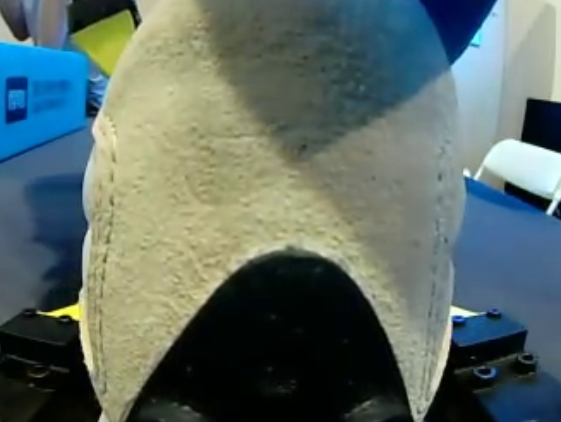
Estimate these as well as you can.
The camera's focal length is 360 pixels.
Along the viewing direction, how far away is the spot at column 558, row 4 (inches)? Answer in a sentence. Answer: The camera sees the spot at column 558, row 4 at a depth of 80.2 in.
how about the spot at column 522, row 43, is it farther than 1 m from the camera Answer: yes
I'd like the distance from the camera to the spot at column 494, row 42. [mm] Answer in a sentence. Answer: Along the camera's viewing axis, the spot at column 494, row 42 is 1960 mm out.
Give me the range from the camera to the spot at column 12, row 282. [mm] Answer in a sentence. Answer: From where the picture was taken, the spot at column 12, row 282 is about 149 mm away.
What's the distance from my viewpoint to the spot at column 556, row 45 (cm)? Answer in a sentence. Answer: From the viewpoint of this photo, the spot at column 556, row 45 is 214.4 cm away.
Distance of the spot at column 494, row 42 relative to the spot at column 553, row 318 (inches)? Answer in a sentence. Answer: In the real scene, the spot at column 553, row 318 and the spot at column 494, row 42 are separated by 99.0 in, point to point.
